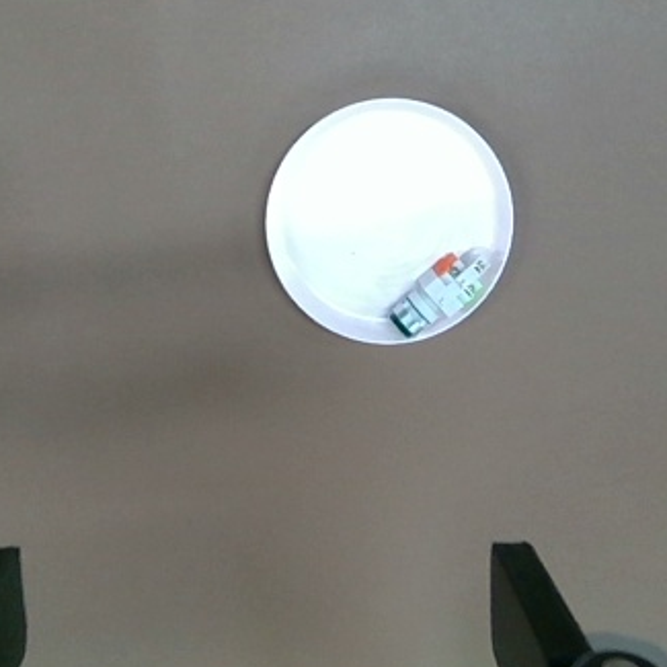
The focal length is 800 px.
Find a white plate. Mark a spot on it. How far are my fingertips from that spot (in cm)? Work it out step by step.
Where the fingertips would meet: at (258, 559), depth ≈ 16.4 cm
White plate: at (390, 185), depth ≈ 59.9 cm
Forward = object depth − fingertip depth = 59.9 − 16.4 = 43.5 cm
Right of the fingertips ≈ 7.1 cm
Down from the fingertips ≈ -12.3 cm
Total distance = √(forward² + right² + down²) = √(43.5² + 7.1² + (-12.3)²) = 45.8 cm
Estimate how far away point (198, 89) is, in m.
0.593
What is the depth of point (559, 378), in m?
0.632
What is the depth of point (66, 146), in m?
0.602
